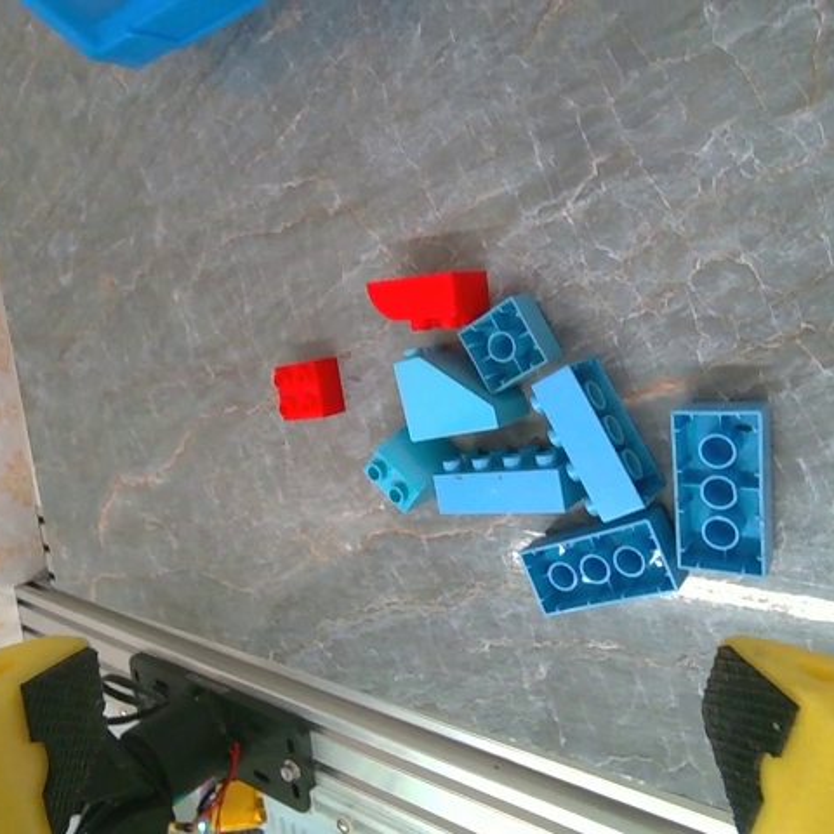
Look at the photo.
Suppose the translucent blue plastic bin at <127, 33> gets bumped rightward in the photo. Does that move it toward the centre? -> Yes
If each object's y is its pixel distance from the top edge of the image, which is nearer zero, the small light-blue studded plastic brick at <622, 560> or the light blue brick at <575, 398>? -> The light blue brick
